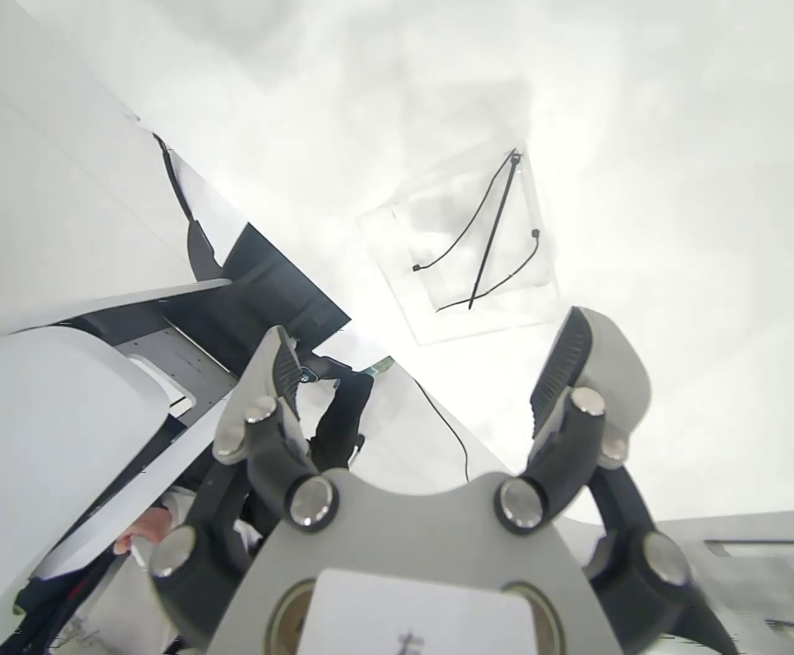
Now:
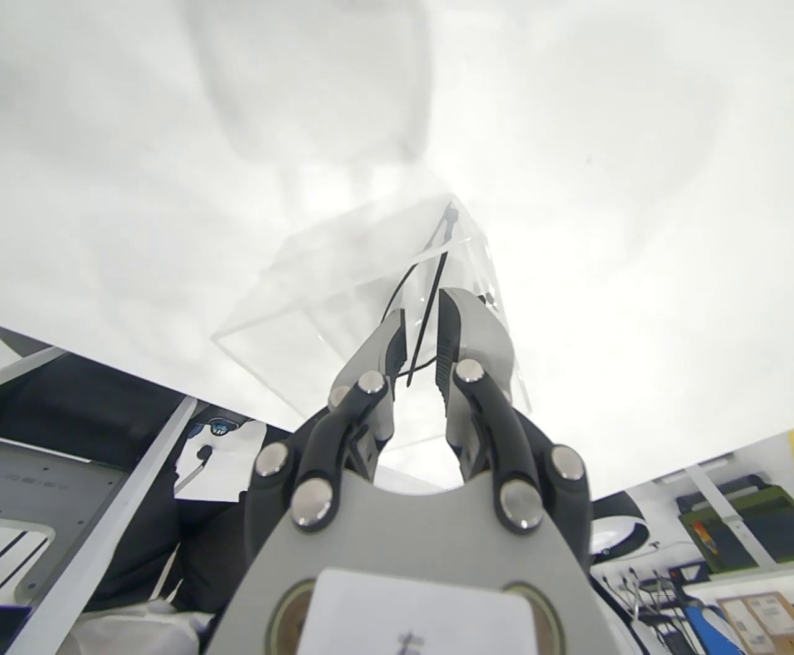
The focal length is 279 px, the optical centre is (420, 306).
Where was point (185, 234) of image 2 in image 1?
[347, 163]
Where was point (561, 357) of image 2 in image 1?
[606, 310]
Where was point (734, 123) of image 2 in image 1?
out of view
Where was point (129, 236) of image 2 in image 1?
[318, 162]
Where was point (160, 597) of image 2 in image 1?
hidden
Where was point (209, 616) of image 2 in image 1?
[258, 535]
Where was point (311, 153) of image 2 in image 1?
[432, 109]
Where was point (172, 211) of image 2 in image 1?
[344, 147]
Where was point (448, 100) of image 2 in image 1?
[528, 70]
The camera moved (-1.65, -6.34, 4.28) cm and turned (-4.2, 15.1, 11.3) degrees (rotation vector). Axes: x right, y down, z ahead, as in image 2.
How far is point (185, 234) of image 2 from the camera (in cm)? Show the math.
In image 1: (347, 163)
Lens distortion: small
Corrected for the turn = (347, 163) rotated by (4.2, -15.1, -11.3) degrees = (220, 143)
Disparity in y = 143 - 234 = -91 px
Pixels from centre = 143 - 306 = -163 px
Depth = (focal length × move down - pixels from centre × move ahead) / disparity = (279 × (-6.34) - (-163) × 4.28) / (-91) = (-1768.86 - (-697.64)) / (-91) = -1071.22 / (-91) = 11.8 cm
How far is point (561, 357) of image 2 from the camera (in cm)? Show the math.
In image 1: (606, 310)
Lens distortion: small
Corrected for the turn = (606, 310) rotated by (4.2, -15.1, -11.3) degrees = (511, 265)
Disparity in y = 265 - 357 = -92 px
Pixels from centre = 265 - 306 = -41 px
Depth = (focal length × move down - pixels from centre × move ahead) / disparity = (279 × (-6.34) - (-41) × 4.28) / (-92) = (-1768.86 - (-175.48)) / (-92) = -1593.38 / (-92) = 17.3 cm
